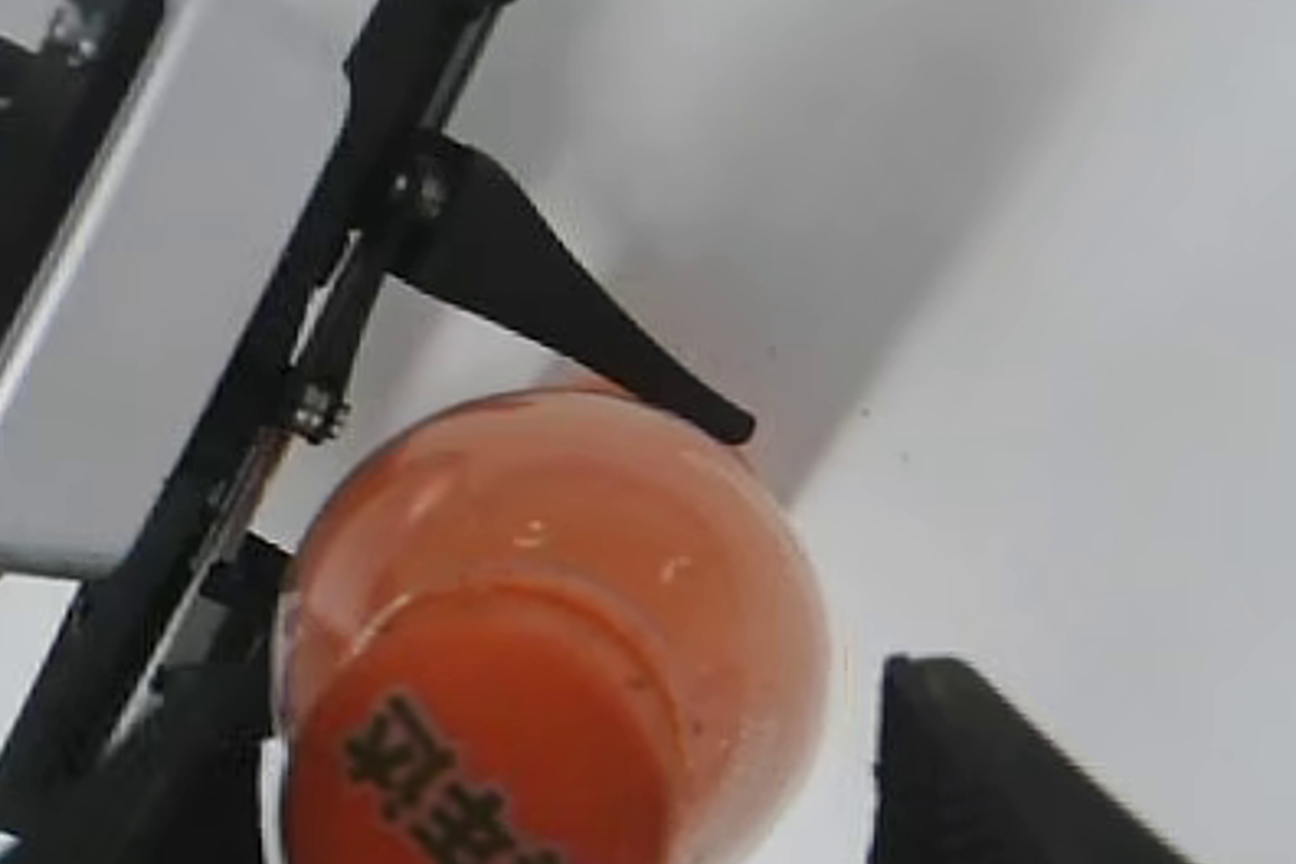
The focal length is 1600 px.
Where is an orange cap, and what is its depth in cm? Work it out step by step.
Position in the image: (486, 760)
Opposite edges: (286, 796), (672, 796)
Apparent size = 672 - 286 = 386 px
Real size ≈ 2.8 cm
Depth = focal length × real size / apparent size = 1600 × 2.8 / 386 = 11.6 cm
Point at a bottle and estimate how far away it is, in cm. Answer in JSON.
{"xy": [558, 643], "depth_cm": 11.6}
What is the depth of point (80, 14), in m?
0.172
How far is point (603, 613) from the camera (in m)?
0.126
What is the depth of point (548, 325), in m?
0.270
